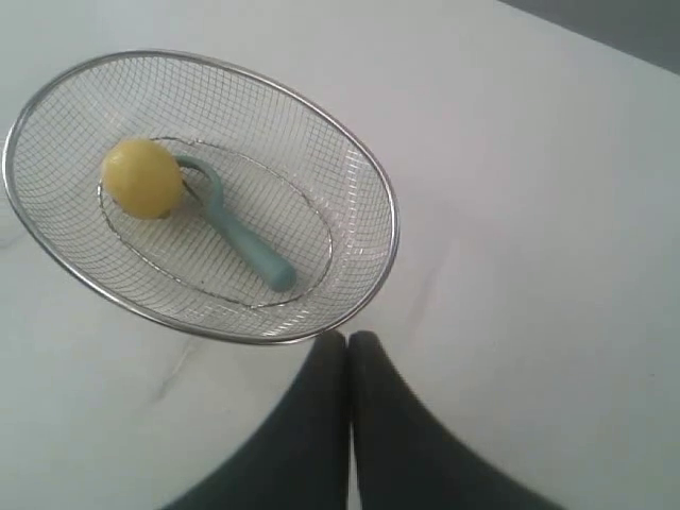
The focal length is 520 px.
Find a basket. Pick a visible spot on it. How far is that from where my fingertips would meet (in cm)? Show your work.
Where the fingertips would meet: at (336, 371), depth ≈ 12.0 cm
Basket: at (361, 180), depth ≈ 43.3 cm
Ahead = object depth - fingertip depth = 43.3 - 12.0 = 31.3 cm
Right of the fingertips ≈ 1.9 cm
Down from the fingertips ≈ -7.5 cm
Distance = √(ahead² + right² + down²) = √(31.3² + 1.9² + (-7.5)²) = 32.2 cm
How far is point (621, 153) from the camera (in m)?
0.537
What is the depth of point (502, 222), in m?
0.487
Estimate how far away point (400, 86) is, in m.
0.548
